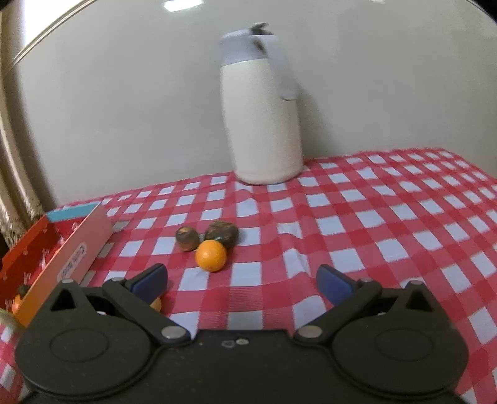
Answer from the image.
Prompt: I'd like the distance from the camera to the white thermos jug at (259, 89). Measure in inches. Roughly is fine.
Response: 12 in

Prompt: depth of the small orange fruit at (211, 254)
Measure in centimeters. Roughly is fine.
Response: 23 cm

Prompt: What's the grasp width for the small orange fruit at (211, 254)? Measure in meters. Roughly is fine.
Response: 0.03 m

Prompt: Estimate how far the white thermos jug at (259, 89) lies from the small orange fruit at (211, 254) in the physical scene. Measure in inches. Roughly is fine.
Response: 10 in

